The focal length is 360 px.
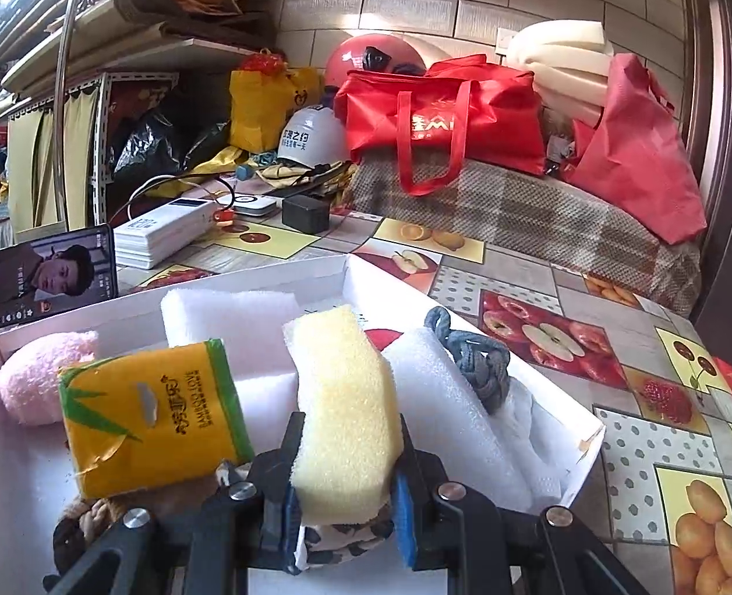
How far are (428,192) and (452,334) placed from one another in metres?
0.497

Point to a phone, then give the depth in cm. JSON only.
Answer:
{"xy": [43, 280], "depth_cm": 21.6}

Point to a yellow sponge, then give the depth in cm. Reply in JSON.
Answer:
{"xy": [346, 402], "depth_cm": 9.0}

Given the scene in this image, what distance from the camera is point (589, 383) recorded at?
10.40 inches

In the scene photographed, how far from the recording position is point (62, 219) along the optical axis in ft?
2.126

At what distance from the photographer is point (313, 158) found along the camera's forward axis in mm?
791

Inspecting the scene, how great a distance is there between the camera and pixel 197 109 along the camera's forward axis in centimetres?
97.6

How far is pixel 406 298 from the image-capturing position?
26.2cm

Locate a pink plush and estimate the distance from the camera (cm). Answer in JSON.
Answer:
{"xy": [43, 373], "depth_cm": 13.0}

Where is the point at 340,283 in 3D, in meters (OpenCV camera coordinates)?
(-0.023, -0.013, 0.323)

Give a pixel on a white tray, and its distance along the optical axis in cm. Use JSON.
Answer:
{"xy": [328, 274], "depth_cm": 31.4}

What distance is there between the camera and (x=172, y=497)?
11.1 centimetres

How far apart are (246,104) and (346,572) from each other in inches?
36.38

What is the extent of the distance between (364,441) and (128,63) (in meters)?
1.069

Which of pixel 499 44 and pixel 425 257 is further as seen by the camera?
pixel 499 44

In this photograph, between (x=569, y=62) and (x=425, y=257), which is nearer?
(x=425, y=257)

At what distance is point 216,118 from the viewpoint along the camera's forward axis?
89.5cm

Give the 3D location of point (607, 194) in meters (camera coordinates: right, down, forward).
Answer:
(0.442, -0.198, 0.533)

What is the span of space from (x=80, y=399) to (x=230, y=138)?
92.1 cm

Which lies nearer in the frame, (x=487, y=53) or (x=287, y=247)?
(x=287, y=247)

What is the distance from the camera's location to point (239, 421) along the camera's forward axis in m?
0.123

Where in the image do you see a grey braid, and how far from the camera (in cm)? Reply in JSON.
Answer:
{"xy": [480, 367], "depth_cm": 17.3}

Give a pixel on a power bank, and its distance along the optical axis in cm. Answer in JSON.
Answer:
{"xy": [165, 227], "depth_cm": 35.3}
